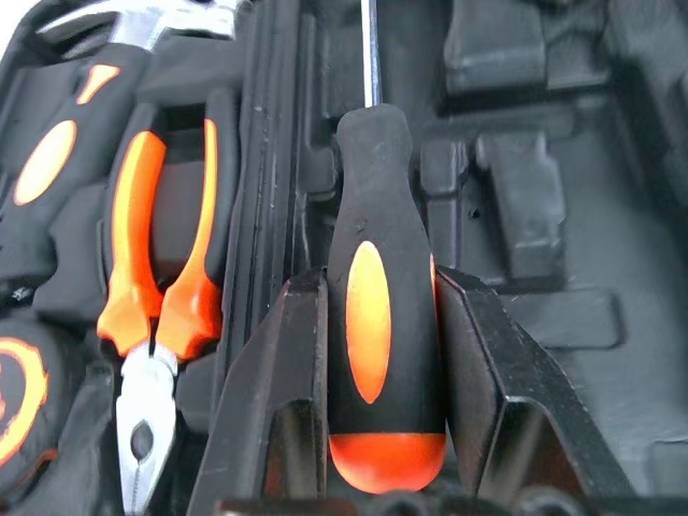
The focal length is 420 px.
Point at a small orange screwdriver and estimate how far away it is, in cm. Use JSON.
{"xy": [385, 402], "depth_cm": 7.2}
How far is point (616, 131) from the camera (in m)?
0.143
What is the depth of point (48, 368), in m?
0.140
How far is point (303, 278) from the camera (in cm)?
8.6
